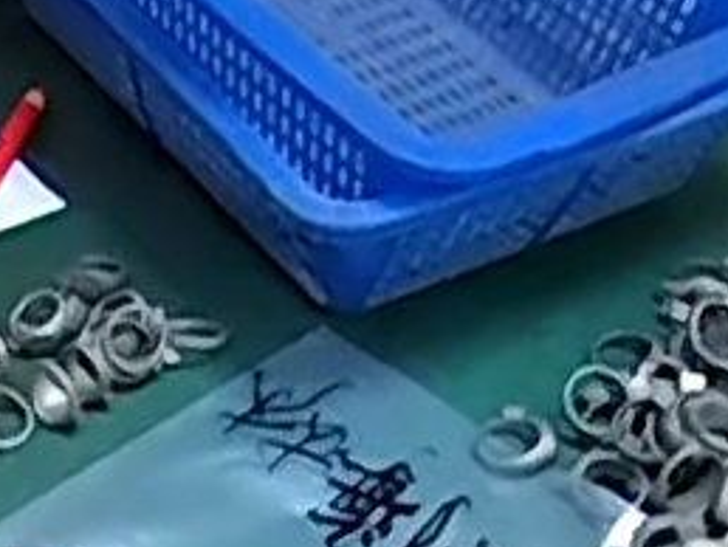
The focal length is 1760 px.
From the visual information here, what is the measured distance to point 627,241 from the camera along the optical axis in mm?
652

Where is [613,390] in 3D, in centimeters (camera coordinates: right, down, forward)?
(7.9, 3.7, 56.1)

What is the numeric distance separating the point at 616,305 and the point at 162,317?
6.37 inches

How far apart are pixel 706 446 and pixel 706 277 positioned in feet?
0.363

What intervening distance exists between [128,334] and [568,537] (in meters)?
0.153

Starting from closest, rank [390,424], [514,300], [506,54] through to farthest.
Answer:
1. [390,424]
2. [514,300]
3. [506,54]

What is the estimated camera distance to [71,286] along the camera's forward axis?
23.06 inches

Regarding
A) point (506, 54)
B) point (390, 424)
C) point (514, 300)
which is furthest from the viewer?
point (506, 54)

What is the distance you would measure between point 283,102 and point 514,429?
12.6cm

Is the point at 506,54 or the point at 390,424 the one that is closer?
the point at 390,424

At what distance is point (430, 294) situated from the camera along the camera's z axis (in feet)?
2.037

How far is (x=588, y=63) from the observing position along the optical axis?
2.262 ft

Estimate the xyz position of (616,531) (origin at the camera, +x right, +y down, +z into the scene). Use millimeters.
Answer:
(73, 74, 512)

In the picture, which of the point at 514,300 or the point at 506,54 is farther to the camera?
the point at 506,54

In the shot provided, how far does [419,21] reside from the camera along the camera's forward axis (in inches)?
28.15

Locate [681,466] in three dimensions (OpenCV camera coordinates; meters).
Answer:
(0.092, 0.056, 0.515)

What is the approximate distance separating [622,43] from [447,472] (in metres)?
0.222

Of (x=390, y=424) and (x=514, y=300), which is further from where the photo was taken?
(x=514, y=300)

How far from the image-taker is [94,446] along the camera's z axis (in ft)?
1.740

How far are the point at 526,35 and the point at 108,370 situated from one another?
0.801 feet

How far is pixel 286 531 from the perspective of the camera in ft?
1.668

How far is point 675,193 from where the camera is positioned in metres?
0.661

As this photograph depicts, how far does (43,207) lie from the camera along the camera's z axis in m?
0.629
